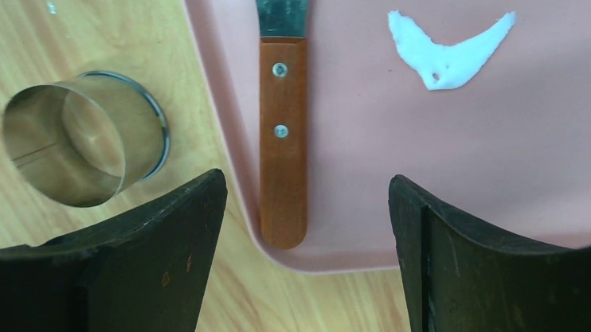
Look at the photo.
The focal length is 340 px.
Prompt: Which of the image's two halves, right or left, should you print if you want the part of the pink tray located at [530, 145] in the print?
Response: Right.

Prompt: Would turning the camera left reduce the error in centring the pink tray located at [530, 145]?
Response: No.

